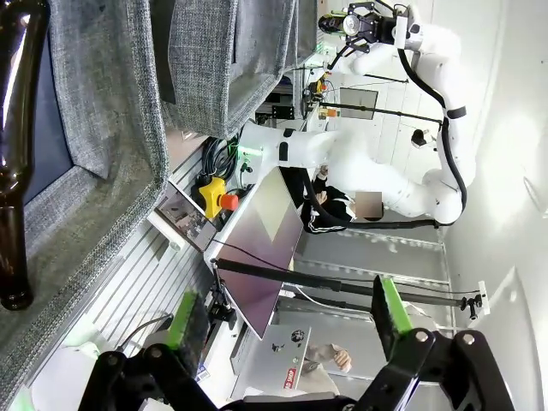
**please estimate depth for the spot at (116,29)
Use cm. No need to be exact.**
18 cm.

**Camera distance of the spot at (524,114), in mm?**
2000 mm.

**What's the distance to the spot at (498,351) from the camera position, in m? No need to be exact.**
1.98 m.

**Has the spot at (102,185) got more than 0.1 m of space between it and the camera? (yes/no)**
Yes.

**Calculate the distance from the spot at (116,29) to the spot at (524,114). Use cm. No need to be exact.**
305 cm.

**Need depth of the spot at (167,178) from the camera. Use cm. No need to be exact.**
24 cm.

